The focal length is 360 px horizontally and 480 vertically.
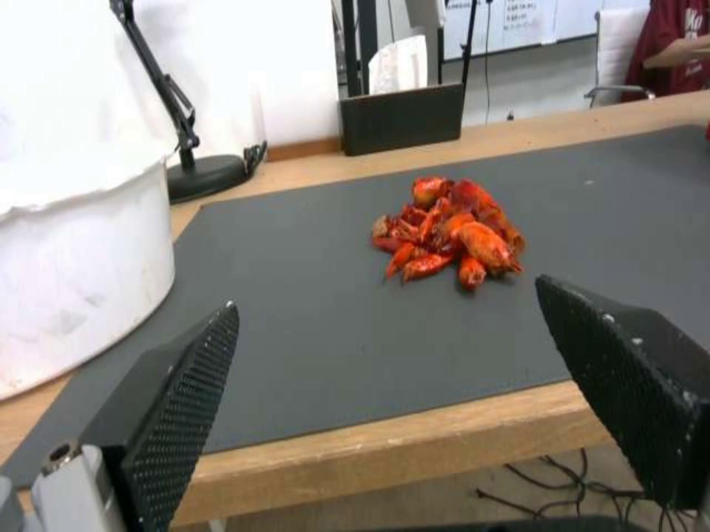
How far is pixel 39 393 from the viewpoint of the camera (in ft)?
0.76

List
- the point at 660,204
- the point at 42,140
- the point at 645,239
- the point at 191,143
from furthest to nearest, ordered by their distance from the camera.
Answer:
1. the point at 42,140
2. the point at 191,143
3. the point at 660,204
4. the point at 645,239

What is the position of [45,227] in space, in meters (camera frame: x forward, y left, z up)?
(0.207, 0.180, 0.017)

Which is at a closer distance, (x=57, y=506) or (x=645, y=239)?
(x=57, y=506)

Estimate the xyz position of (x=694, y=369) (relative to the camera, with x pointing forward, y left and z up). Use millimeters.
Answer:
(70, -67, -15)

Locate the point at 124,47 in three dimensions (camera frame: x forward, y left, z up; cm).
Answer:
(68.2, 44.0, 31.7)

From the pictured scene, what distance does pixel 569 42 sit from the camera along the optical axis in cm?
255.9

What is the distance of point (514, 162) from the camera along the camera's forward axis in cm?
51.3

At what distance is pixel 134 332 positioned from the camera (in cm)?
27.0

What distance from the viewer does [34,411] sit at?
0.708ft

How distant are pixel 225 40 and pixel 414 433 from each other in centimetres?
71.4

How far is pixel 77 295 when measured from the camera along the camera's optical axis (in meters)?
0.23

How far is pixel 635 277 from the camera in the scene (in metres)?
0.25

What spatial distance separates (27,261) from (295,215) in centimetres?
26.5

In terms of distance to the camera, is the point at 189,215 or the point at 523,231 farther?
the point at 189,215

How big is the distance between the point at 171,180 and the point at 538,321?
21.59 inches

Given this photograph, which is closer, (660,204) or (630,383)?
(630,383)

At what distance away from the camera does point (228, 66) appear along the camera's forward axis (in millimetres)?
711

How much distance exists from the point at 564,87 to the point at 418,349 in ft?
10.46

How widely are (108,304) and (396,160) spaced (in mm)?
462

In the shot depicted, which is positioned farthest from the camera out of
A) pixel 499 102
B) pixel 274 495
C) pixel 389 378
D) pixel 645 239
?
pixel 499 102

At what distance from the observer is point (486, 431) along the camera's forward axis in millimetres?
166
